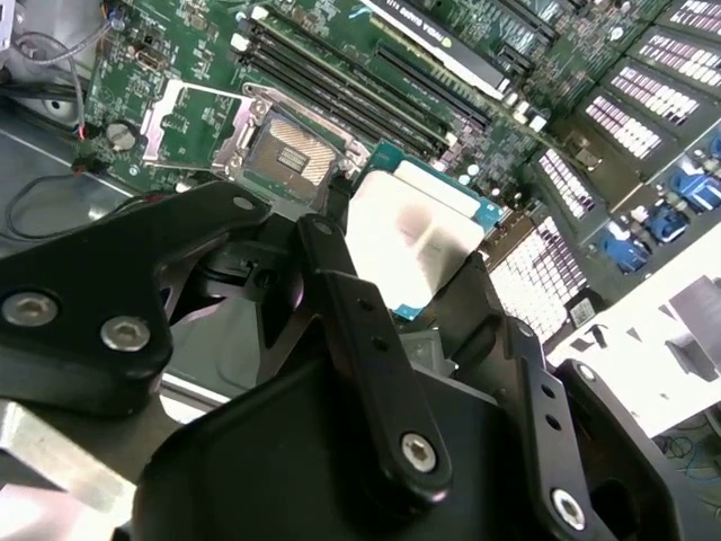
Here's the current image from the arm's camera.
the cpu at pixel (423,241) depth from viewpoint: 14.6 cm.
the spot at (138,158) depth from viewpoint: 32.8 cm.
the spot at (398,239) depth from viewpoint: 14.6 cm.
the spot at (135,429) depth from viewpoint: 6.5 cm.
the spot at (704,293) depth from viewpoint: 31.1 cm.
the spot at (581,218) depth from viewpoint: 23.7 cm.
